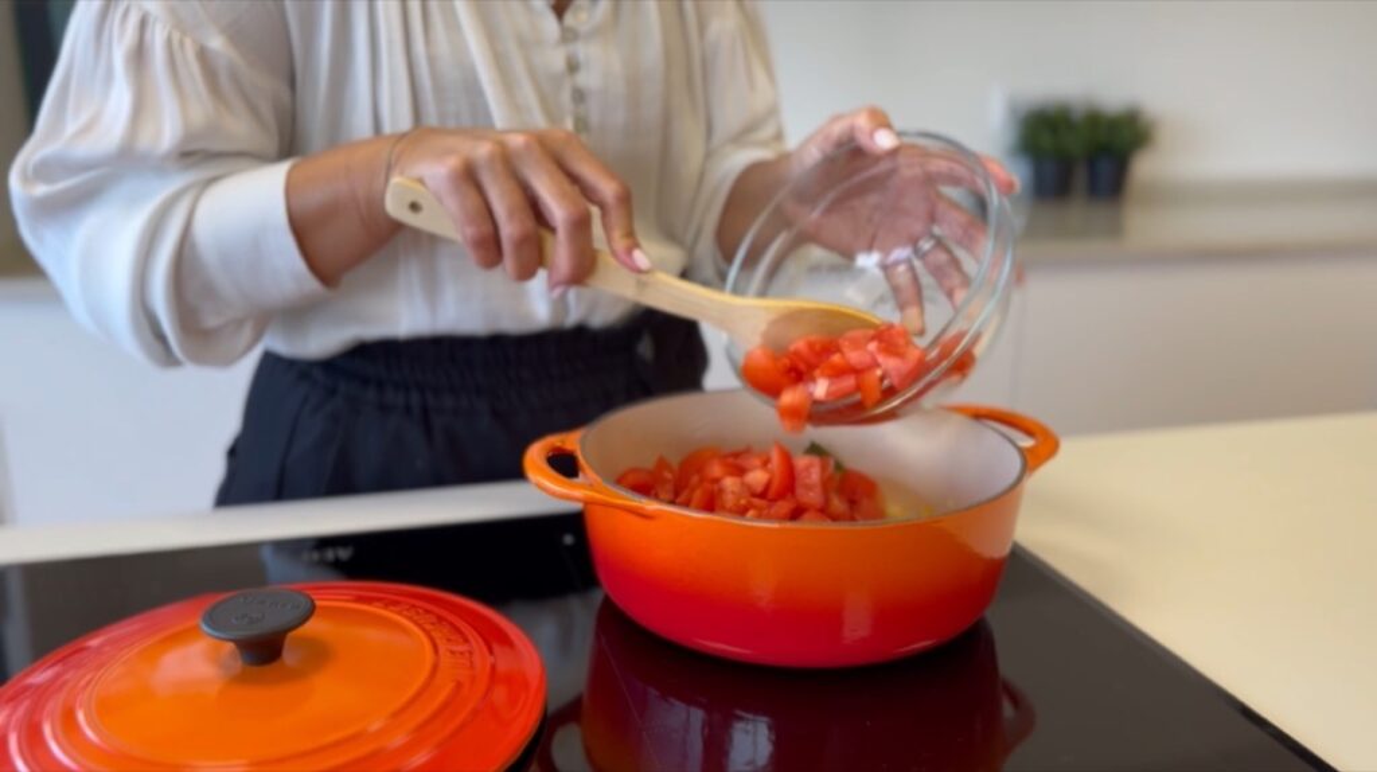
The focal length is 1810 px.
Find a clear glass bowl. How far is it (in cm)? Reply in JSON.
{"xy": [892, 250], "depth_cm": 110.7}
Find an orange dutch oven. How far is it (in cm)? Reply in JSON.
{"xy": [802, 560], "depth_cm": 84.6}
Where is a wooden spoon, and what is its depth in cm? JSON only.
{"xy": [663, 285], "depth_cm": 99.2}
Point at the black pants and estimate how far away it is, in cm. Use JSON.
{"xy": [436, 418], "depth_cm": 117.8}
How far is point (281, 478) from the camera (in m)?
1.209
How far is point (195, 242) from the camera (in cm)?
106.0
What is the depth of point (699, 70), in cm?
126.7
